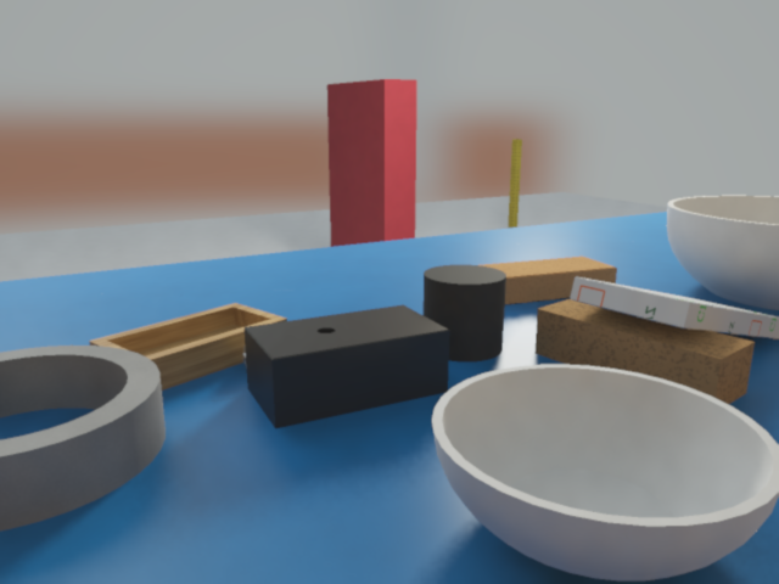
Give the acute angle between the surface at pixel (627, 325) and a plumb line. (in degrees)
90

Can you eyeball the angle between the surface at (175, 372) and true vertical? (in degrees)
0

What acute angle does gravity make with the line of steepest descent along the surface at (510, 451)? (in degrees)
46

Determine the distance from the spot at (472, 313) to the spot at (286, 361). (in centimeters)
10.7

